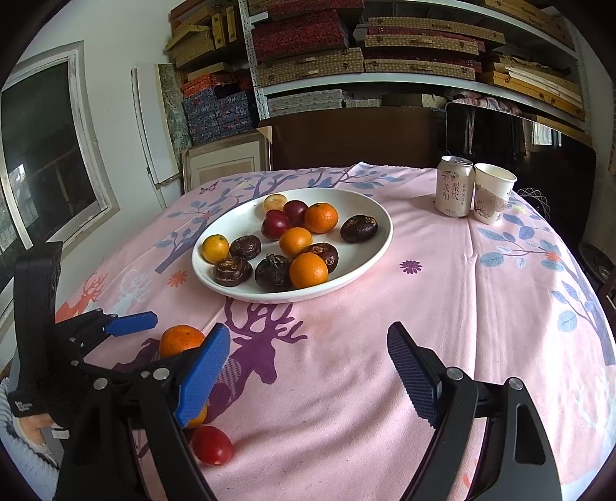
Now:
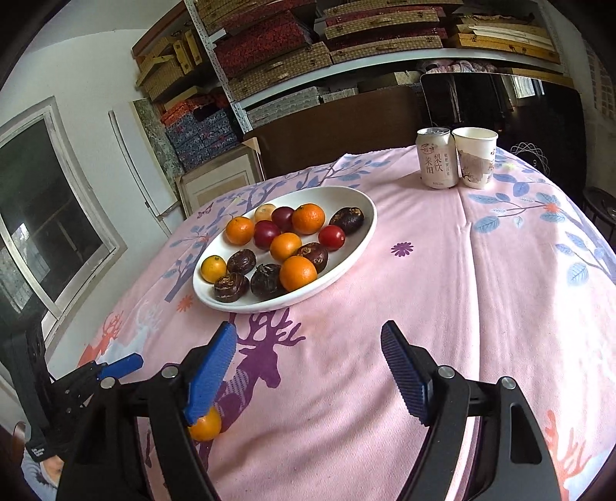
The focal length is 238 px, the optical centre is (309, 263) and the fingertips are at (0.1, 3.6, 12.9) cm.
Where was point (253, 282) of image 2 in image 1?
[260, 270]
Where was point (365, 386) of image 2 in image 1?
[365, 394]
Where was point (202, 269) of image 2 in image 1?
[203, 246]
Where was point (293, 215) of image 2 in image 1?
[307, 211]
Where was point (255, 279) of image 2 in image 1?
[262, 268]
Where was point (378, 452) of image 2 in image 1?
[371, 461]
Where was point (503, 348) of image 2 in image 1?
[495, 374]
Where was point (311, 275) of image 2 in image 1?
[323, 275]
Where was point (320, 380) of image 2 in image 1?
[319, 383]
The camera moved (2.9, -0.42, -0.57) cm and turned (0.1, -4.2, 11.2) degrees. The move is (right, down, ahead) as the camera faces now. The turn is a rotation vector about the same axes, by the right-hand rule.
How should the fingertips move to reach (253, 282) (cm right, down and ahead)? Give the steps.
Match in image 1: (260, 270)
Lens distortion: small
Corrected for the turn = (260, 270) rotated by (-0.1, 4.2, -11.2) degrees = (280, 278)
Parallax in x = 280 - 253 = 27 px
Pixels from centre = 280 - 309 = -29 px
Depth = (focal length * move right - pixels from centre * move ahead) / parallax = (238 * 2.9 - (-29) * (-0.57)) / 27 = (690.2 - 16.53) / 27 = 673.67 / 27 = 25.0 cm
Right of the camera ≈ -6.0 cm
Down from the camera ≈ 2.1 cm
Offset = (right, down, depth) - fingertips = (-6.0, 2.1, 25.0) - (0.1, 3.6, 12.9) = (-6.1, -1.5, 12.1) cm
Between the fingers? no
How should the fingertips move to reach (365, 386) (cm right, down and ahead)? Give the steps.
Match in image 1: (365, 394)
Lens distortion: too large to triangulate
Depth by eye ≈ 15.4 cm
Right of the camera ≈ 4.1 cm
Down from the camera ≈ 9.1 cm
Offset = (right, down, depth) - fingertips = (4.1, 9.1, 15.4) - (0.1, 3.6, 12.9) = (4.0, 5.5, 2.5) cm
Between the fingers? no
